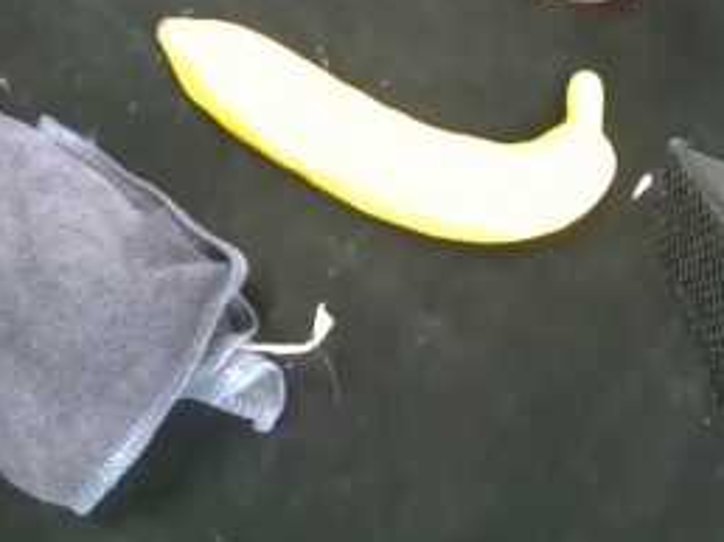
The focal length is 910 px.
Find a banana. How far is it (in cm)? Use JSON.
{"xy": [458, 186], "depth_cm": 31.7}
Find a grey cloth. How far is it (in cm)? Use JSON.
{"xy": [113, 321], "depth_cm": 24.0}
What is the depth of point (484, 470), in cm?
30.8
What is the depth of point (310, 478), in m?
0.29
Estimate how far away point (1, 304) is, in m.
0.24
